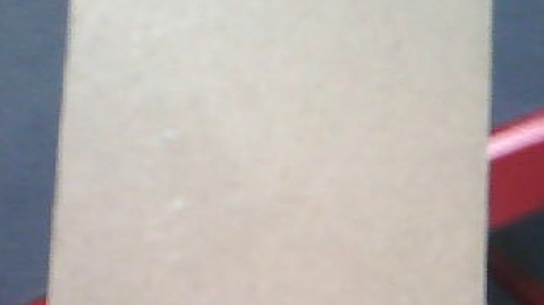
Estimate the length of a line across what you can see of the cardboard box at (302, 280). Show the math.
True span ≈ 4.7 cm
Edge pixels: (51, 275), (484, 284)
Span in pixels = √((484 - 51)² + (284 - 275)²) = 433 px
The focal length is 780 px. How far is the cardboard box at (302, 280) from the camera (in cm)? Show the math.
Distance from the camera = focal length × true span / span in pixels = 780 × 4.7 / 433 = 8.5 cm
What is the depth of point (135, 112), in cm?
8.6
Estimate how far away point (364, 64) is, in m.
0.086
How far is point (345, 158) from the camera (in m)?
0.085
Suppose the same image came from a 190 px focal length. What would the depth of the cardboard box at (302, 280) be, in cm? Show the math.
Distance from the camera = focal length × true span / span in pixels = 190 × 4.7 / 433 = 2.1 cm
